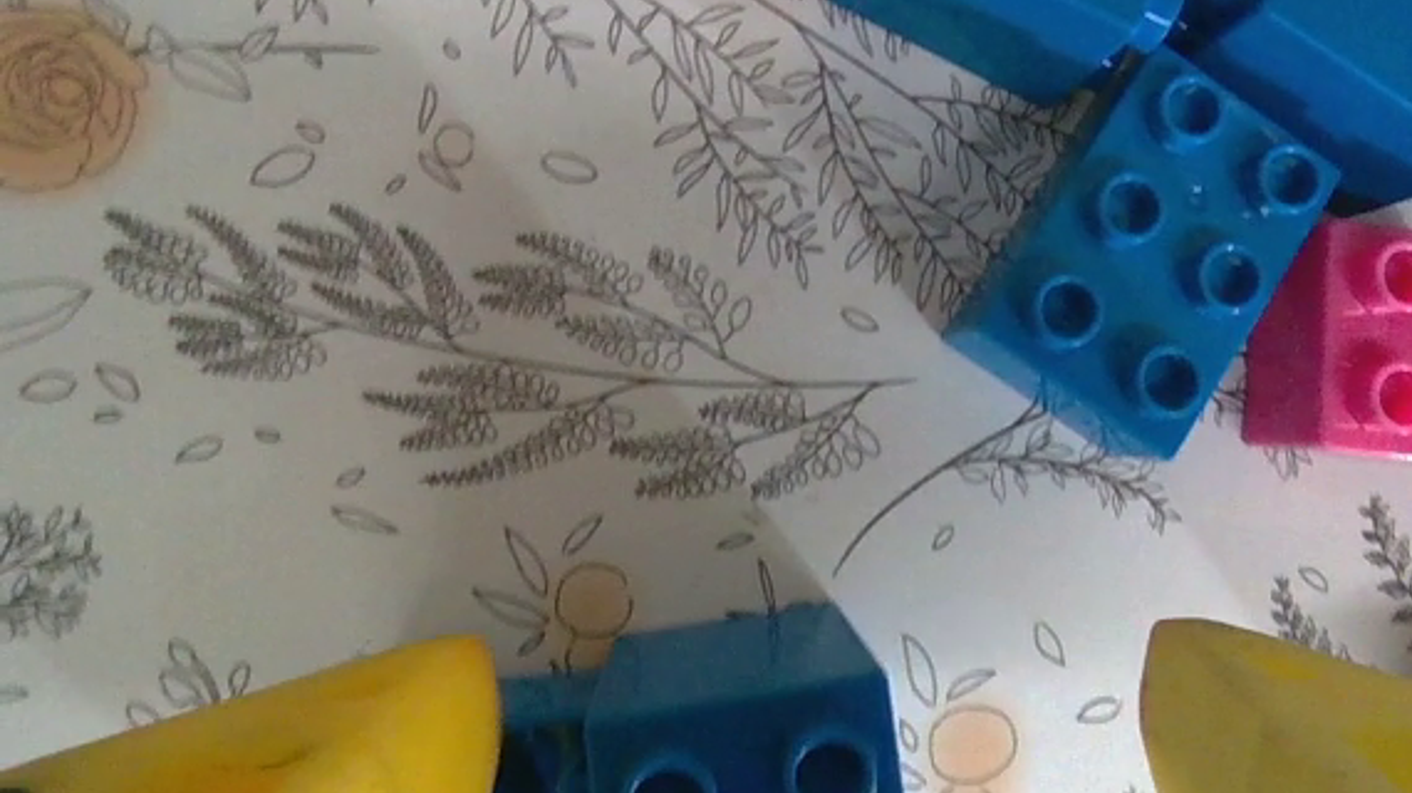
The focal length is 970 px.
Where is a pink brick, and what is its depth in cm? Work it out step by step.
Position in the image: (1395, 335)
Edges: (1390, 454), (1411, 232)
Size in pixels = sqrt((1411 - 1390)**2 + (454 - 232)**2) = 223 px
Real size ~ 3.0 cm
Distance = focal length * real size / size in pixels = 970 * 3.0 / 223 = 13.0 cm
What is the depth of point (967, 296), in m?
0.143
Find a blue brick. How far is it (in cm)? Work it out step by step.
Position in the image: (1125, 291)
Edges: (1046, 188), (1251, 326)
Size in pixels = sqrt((1251 - 1046)**2 + (326 - 188)**2) = 247 px
Real size ~ 3.3 cm
Distance = focal length * real size / size in pixels = 970 * 3.3 / 247 = 13.0 cm
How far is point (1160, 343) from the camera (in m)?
0.126
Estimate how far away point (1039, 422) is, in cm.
14.4
